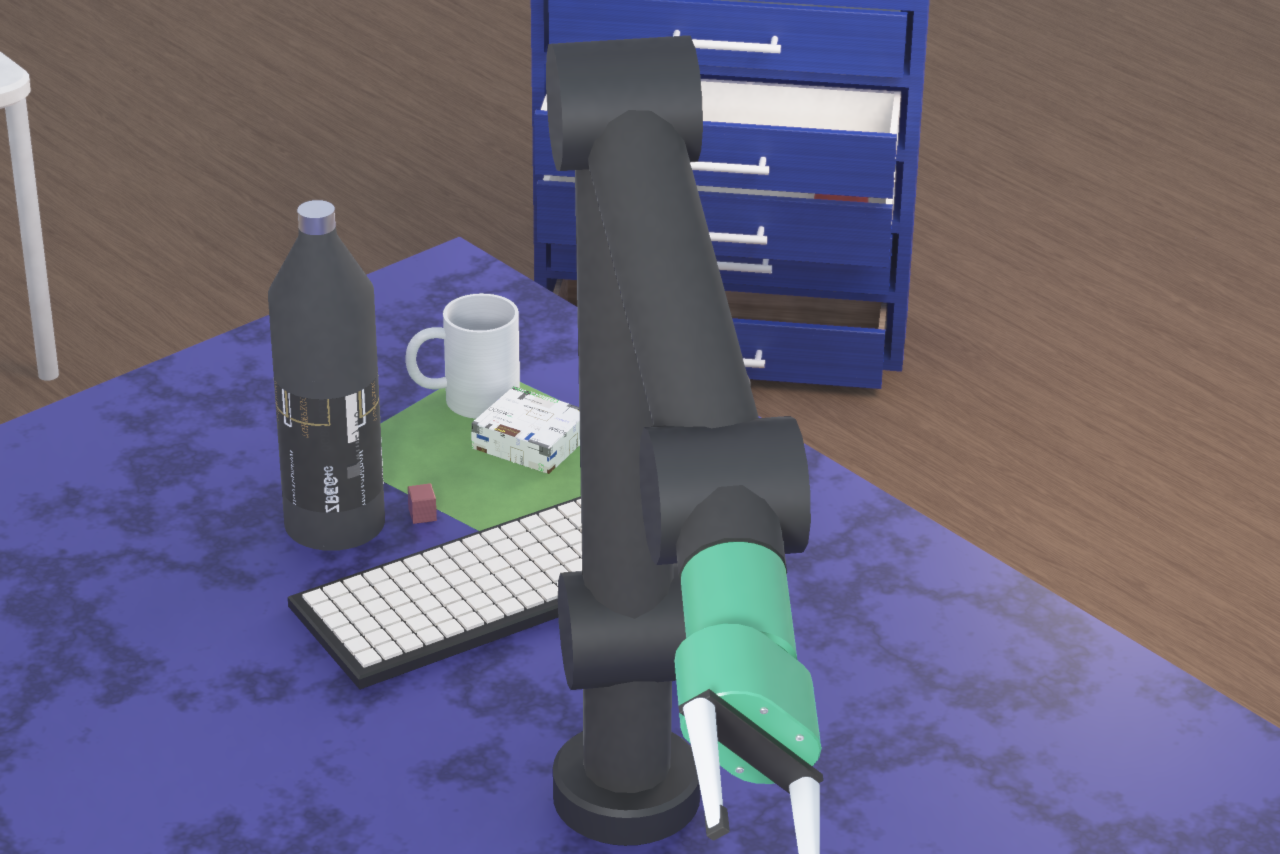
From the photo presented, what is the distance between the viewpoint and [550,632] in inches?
93.57

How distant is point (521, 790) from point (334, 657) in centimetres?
22.3

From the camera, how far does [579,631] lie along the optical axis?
2.06 m

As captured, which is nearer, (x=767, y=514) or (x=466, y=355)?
(x=767, y=514)

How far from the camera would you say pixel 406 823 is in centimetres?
217.6

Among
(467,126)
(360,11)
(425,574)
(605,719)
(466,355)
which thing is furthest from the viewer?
(360,11)

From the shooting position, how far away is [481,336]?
2.60 metres

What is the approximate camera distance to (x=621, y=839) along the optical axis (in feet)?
7.05

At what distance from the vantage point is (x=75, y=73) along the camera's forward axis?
15.770 ft

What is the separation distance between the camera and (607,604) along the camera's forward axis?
2.07 meters

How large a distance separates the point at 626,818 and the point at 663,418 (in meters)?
0.45

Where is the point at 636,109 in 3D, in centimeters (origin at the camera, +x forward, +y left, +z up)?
(187.8, 0.2, 20.8)

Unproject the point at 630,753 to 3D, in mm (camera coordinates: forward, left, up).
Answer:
(2133, 7, -243)

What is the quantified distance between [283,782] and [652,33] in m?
1.79

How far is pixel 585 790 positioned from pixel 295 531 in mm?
448

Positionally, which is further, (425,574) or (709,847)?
(425,574)

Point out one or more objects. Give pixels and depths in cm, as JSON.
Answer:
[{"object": "bottle", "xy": [326, 389], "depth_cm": 238.1}, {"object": "box", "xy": [528, 430], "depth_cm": 257.8}]

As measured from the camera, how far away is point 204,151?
4578 mm
